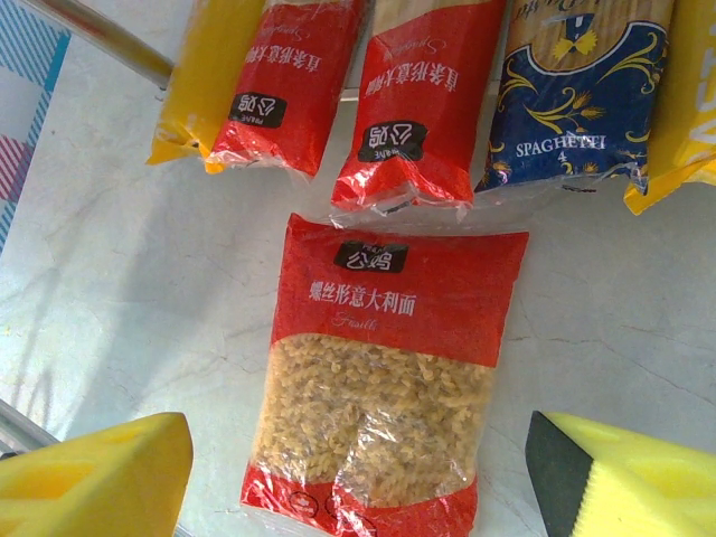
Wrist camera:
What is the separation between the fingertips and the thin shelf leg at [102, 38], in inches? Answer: Around 14.2 in, I'd say.
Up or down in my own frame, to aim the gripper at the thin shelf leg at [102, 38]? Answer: It's up in the gripper's frame.
